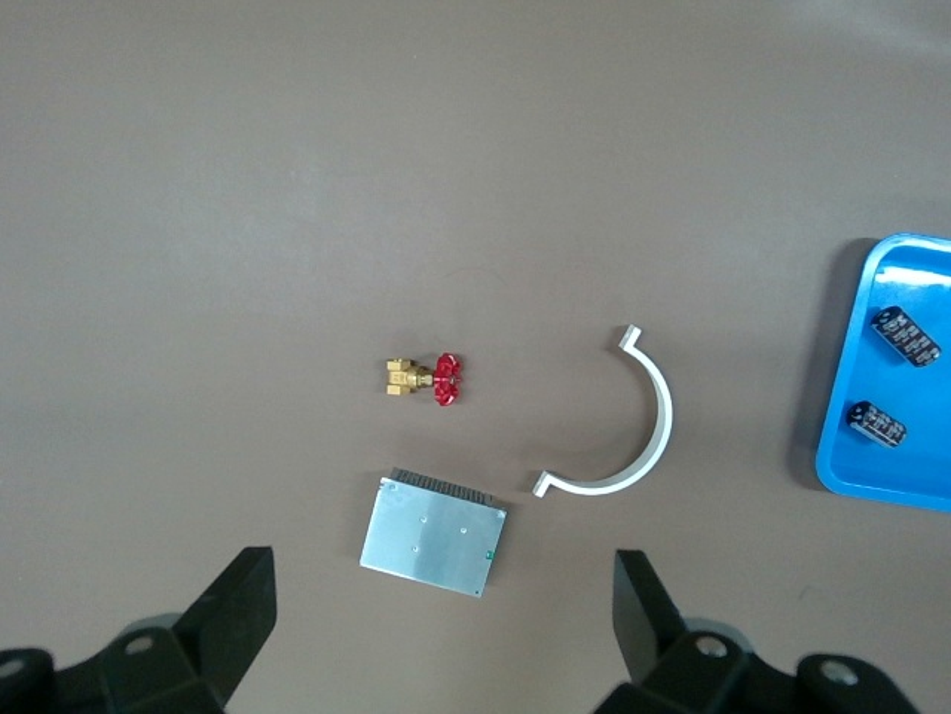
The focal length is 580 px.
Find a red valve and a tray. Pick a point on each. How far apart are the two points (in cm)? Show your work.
Red valve: pixel (448, 375), depth ≈ 55.8 cm
Tray: pixel (907, 274), depth ≈ 57.8 cm
Difference in the image plane ≈ 47.5 cm
Depth difference = 57.8 - 55.8 = 2.0 cm
Straight-line distance = √(difference in the image plane² + depth difference²) = √(47.5² + 2.0²) = 47.5 cm
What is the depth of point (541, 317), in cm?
58.9
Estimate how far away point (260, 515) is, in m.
0.621
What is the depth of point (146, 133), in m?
0.571
